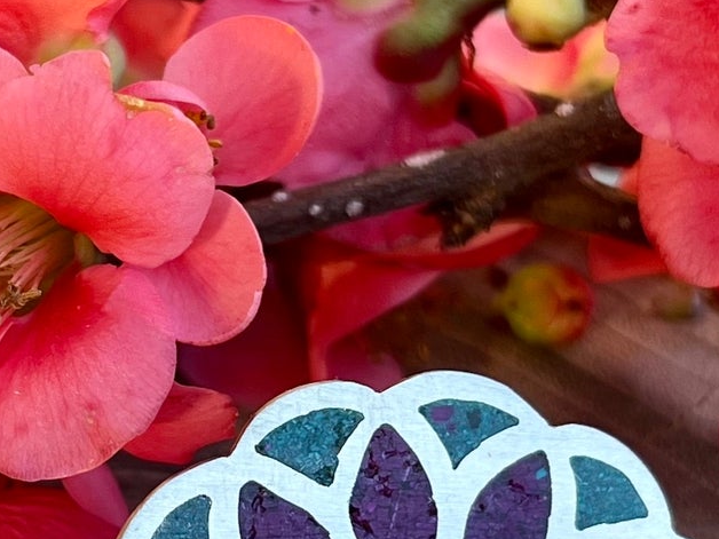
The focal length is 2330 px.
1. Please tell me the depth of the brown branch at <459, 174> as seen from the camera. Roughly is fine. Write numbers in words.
Seventeen centimetres
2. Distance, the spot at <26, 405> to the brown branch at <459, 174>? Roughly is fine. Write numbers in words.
Four centimetres
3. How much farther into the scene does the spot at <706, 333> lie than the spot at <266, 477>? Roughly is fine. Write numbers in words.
Four centimetres
